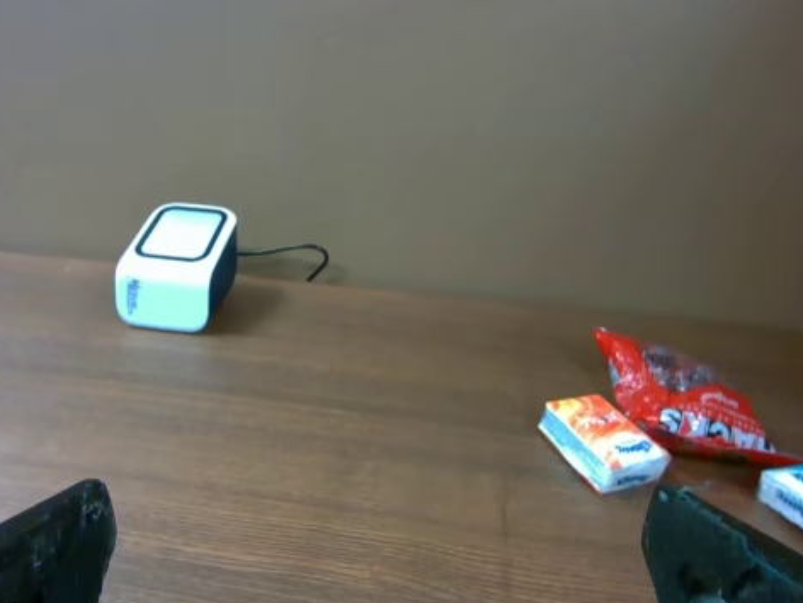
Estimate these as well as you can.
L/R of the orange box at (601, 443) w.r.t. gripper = right
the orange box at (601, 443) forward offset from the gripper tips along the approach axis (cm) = 22.1
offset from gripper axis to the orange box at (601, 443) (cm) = right by 14.5; down by 16.2
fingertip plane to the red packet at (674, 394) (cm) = 27.5
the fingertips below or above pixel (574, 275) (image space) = below
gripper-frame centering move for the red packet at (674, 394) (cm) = right by 21.9; down by 15.9
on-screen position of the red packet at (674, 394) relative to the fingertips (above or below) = above
